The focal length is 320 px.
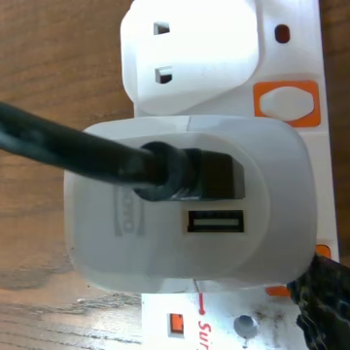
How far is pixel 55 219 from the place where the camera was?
15.1cm

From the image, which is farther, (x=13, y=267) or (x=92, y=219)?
(x=13, y=267)

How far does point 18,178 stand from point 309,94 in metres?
0.136

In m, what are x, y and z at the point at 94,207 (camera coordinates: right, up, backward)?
(-0.022, -0.009, -0.085)

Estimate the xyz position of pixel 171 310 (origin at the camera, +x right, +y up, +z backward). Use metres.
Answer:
(-0.002, -0.049, -0.115)

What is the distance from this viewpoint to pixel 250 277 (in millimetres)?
81

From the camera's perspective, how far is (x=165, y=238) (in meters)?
0.081

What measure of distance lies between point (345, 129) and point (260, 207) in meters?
0.074

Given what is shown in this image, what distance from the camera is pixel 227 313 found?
0.365ft

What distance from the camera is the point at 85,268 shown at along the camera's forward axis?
3.46 inches

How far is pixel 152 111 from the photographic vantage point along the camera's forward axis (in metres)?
0.114

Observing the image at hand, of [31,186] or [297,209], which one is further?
[31,186]

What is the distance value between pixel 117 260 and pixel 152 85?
63mm

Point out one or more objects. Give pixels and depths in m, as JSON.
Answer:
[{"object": "white adapter", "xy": [191, 208], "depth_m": 0.080}]

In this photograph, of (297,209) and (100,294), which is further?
(100,294)

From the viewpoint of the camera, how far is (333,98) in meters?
0.133

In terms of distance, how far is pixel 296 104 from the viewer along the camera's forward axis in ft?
0.365

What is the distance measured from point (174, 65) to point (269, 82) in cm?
3.2
